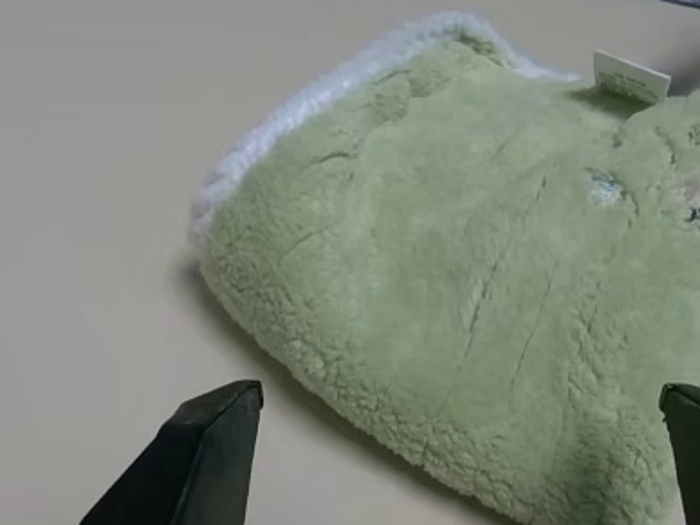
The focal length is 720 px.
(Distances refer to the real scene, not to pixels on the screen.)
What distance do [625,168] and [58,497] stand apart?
0.161m

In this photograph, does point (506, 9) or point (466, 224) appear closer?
point (466, 224)

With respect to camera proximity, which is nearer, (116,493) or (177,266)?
(116,493)

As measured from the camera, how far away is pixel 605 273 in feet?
0.554

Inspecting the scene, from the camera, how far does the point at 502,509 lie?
6.13 inches

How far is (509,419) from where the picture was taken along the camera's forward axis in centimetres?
15.8

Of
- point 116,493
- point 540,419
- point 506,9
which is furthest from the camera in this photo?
point 506,9

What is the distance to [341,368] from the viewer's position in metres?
0.167

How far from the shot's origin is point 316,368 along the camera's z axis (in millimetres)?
169

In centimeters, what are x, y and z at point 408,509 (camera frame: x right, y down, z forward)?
(1.3, 5.6, 15.7)

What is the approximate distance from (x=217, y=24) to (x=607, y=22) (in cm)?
19.7

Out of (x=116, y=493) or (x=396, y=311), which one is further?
(x=396, y=311)

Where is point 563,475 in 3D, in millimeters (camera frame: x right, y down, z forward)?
(48, 48, 153)

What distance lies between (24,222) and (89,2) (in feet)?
0.471

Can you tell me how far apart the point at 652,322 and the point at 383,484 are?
0.074 meters

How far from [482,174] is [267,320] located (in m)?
0.072

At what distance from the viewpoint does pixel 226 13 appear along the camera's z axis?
1.065ft

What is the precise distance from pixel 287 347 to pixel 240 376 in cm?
1.6

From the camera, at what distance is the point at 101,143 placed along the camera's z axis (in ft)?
0.807

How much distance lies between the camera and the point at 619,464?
15.0 centimetres

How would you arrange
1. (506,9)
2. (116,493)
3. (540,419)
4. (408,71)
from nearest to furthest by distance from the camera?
1. (116,493)
2. (540,419)
3. (408,71)
4. (506,9)

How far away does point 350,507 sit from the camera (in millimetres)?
156

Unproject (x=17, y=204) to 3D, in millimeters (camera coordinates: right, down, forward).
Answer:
(-98, -17, 219)
